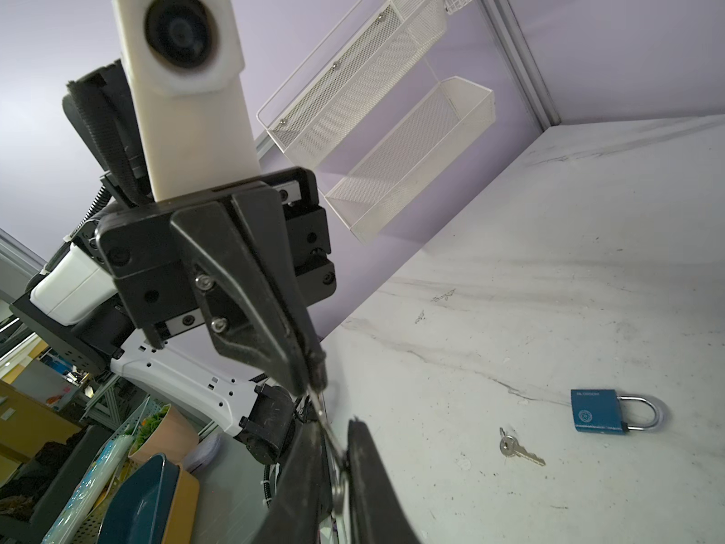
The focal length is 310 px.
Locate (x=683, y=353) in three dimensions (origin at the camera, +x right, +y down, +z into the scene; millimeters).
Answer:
(290, 69, 315)

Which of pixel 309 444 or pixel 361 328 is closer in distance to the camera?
pixel 309 444

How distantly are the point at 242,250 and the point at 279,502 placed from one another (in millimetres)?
70

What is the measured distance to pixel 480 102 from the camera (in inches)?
21.80

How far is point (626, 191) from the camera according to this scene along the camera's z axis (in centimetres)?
47.1

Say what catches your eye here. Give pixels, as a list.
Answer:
- thin silver key (320,405)

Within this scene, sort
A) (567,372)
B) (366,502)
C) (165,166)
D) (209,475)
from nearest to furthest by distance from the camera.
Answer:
(366,502) < (165,166) < (567,372) < (209,475)

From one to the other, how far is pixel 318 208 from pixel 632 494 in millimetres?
330

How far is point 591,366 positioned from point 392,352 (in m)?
0.28

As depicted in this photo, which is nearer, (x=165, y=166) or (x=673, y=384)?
(x=165, y=166)

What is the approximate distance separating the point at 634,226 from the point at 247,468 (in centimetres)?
72.9

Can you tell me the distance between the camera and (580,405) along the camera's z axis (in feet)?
1.06

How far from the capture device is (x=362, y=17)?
565 millimetres

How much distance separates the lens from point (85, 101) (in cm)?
14.5

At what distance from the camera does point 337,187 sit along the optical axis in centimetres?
65.6

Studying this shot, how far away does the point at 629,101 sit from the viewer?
22.68 inches

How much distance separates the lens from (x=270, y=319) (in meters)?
0.09

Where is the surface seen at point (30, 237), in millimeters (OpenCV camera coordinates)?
(-677, -66, 547)
